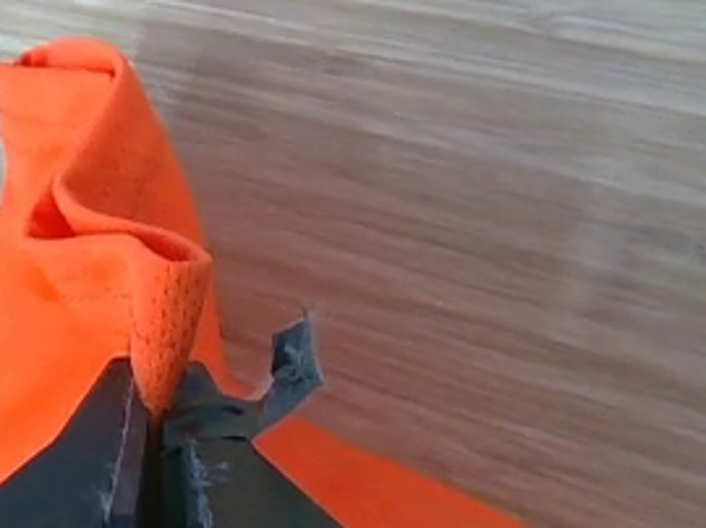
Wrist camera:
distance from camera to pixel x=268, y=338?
approx. 24.4 centimeters
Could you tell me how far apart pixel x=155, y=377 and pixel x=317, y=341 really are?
approx. 11.8 centimeters
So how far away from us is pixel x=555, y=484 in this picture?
approx. 22.1 centimeters
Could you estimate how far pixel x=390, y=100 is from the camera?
approx. 23.8 centimeters
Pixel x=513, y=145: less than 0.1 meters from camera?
no
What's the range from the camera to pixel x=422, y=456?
approx. 23.0 centimeters
